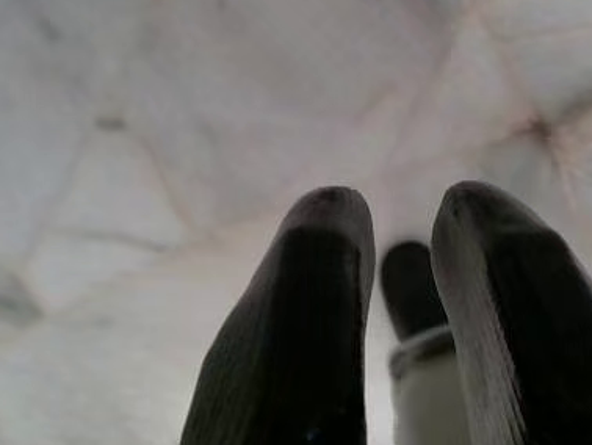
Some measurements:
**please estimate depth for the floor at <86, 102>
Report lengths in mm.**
722 millimetres.

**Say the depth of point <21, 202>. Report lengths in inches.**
29.6 inches.

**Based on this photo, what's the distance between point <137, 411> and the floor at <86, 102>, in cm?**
34.4 centimetres.

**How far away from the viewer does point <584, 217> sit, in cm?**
61.8 centimetres.

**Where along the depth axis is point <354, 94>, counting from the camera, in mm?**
655 millimetres.

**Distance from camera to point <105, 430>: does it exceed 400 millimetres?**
Yes.

